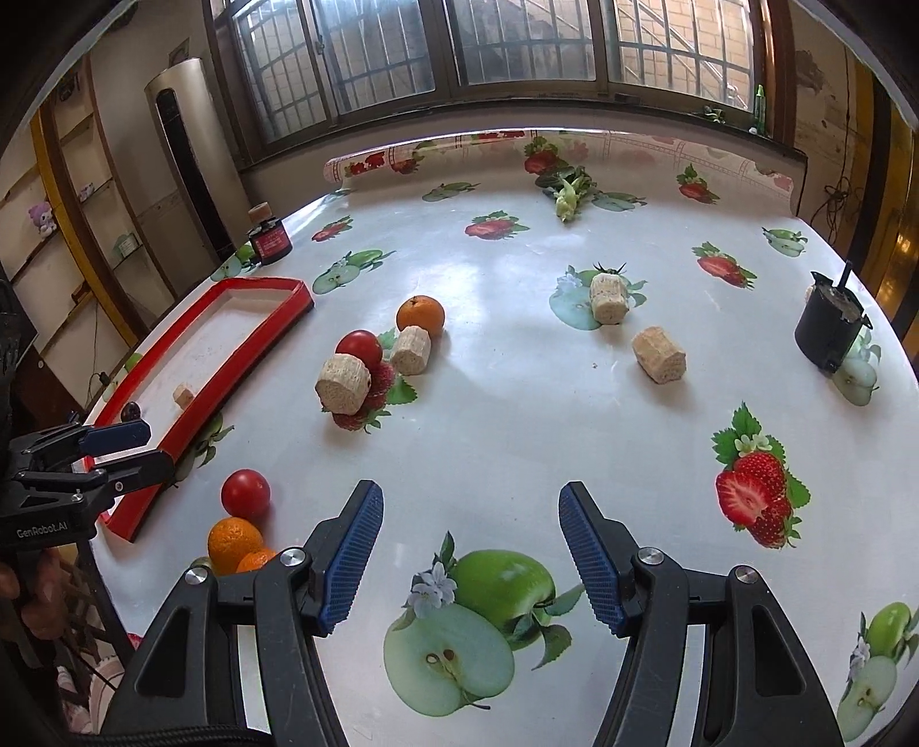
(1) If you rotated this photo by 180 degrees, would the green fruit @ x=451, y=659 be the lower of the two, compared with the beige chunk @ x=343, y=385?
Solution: no
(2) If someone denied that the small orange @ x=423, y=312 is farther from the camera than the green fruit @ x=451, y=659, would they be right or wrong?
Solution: wrong
